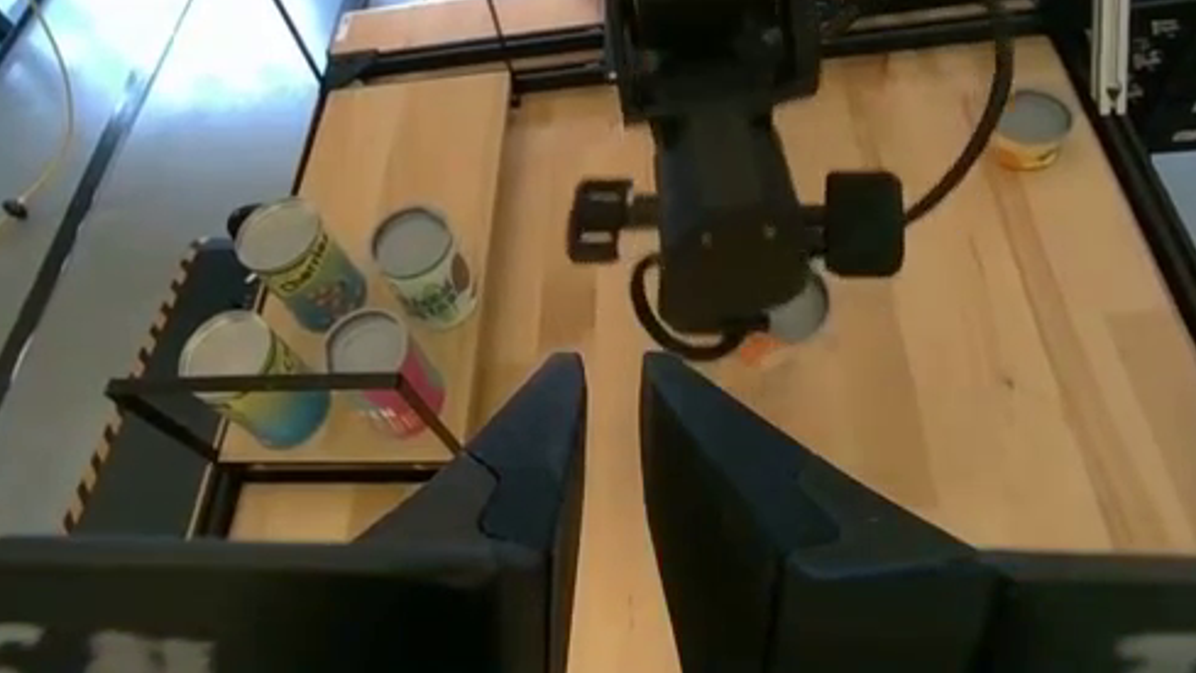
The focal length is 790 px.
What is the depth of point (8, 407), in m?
1.82
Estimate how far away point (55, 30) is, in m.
2.71
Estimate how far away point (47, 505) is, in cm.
164.7
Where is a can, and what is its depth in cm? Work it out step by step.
Location: (289, 250)
Endpoints: (271, 293), (330, 237)
Apparent size = √((330 - 271)² + (293 - 237)²) = 81 px
Physical size ≈ 6.1 cm
Distance = focal length · physical size / apparent size = 790 · 6.1 / 81 = 59.5 cm
